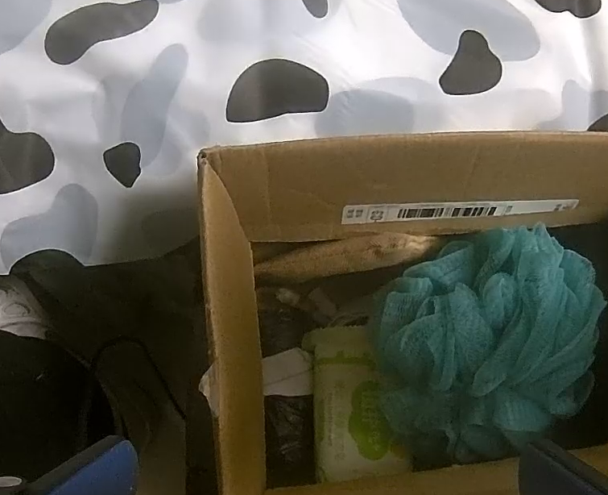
From where the picture was taken, the cardboard box at <496, 172> is about twenty-seven centimetres away.
The distance from the camera to the surface at <285, 68> is twenty-nine centimetres.
The camera is separated from the surface at <156, 192> by thirty-two centimetres.
The depth at the teal bath pouf at <488, 334> is twenty-six centimetres.
Of the surface at <441, 366> and the surface at <585, 42>, the lower depth value goes to the surface at <441, 366>.
The z-distance from the camera to the surface at <135, 232> is thirty-three centimetres.
